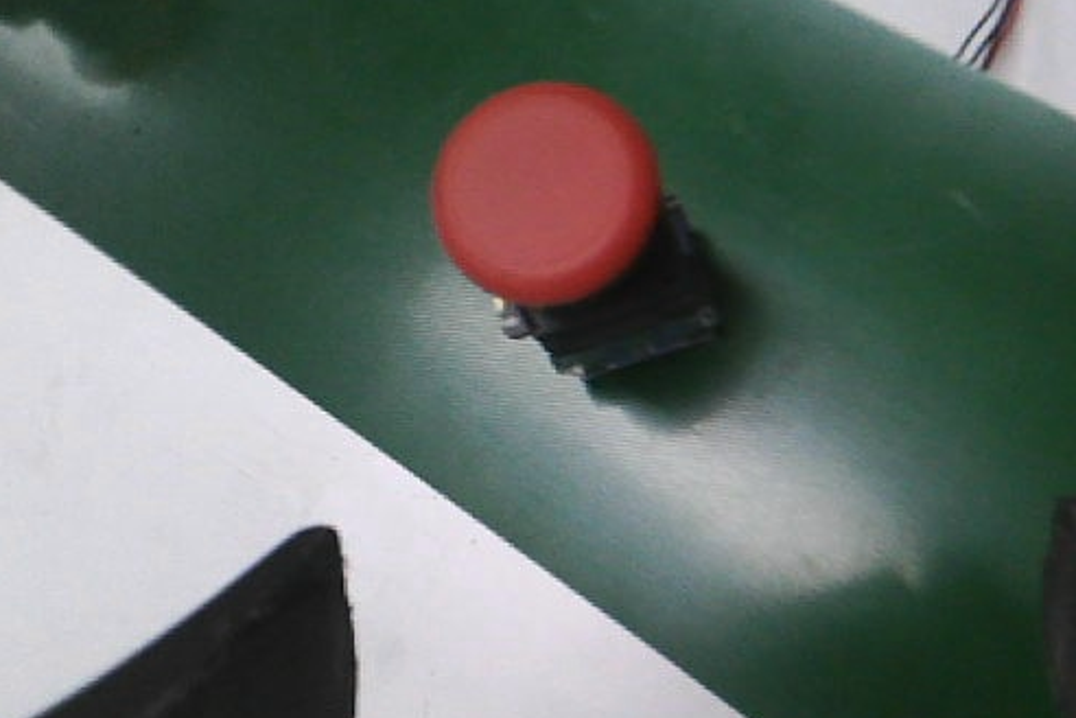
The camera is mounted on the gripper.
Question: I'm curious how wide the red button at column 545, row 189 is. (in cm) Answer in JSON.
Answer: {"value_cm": 3}

